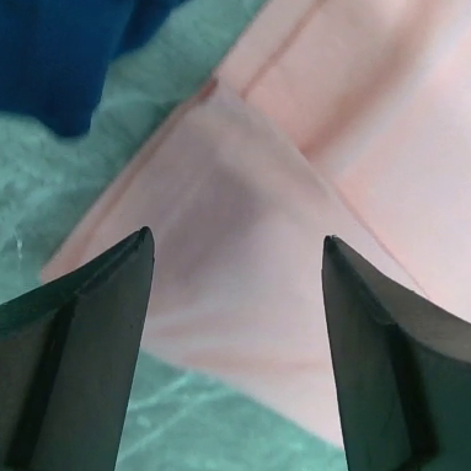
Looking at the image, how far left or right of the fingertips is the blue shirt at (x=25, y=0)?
Left 45 millimeters
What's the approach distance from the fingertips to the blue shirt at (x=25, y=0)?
About 17 millimeters
